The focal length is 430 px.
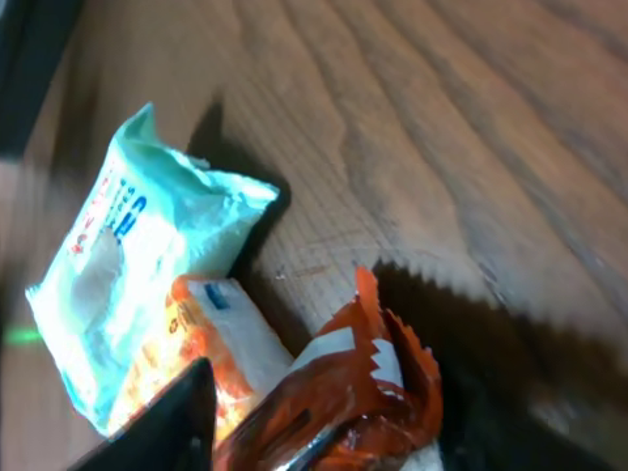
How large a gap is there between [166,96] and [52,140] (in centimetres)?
19.0

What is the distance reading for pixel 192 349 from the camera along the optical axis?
4.68 inches

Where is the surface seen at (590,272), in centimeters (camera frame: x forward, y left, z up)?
(7.7, -5.0, -0.7)

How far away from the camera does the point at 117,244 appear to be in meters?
0.147

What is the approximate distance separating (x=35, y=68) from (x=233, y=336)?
345 mm

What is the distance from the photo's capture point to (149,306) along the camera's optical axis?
138 millimetres

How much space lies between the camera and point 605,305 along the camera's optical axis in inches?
2.94

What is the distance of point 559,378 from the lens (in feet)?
0.258

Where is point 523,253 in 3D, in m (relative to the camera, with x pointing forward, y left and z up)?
(0.085, -0.042, -0.004)

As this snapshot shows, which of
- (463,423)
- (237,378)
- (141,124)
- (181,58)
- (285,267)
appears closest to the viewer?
(463,423)

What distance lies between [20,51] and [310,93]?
1.034 ft

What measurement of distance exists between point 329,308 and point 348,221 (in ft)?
0.081

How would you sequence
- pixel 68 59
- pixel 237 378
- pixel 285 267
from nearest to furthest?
pixel 237 378 < pixel 285 267 < pixel 68 59

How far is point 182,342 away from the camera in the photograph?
12.3 cm

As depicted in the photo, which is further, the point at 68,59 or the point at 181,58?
the point at 68,59

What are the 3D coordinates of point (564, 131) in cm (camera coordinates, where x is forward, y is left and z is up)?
(8.2, -4.9, 2.0)

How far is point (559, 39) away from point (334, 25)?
6.7 centimetres

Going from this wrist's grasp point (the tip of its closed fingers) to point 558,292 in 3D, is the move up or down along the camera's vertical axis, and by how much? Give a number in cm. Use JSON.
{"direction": "up", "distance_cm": 2.4}

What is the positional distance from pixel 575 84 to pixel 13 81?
407 millimetres

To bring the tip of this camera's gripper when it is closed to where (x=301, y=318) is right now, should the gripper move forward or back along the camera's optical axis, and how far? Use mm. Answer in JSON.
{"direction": "forward", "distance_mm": 31}

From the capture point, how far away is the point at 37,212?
1.121 feet

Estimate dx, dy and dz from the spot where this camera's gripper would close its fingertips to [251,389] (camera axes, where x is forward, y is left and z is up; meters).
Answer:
(0.014, 0.016, -0.005)

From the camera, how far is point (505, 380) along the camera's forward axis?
86 millimetres

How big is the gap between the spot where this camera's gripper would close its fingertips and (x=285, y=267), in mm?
46

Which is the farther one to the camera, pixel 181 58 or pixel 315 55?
pixel 181 58

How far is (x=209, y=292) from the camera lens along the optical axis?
0.134 m

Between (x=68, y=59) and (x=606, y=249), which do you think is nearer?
(x=606, y=249)
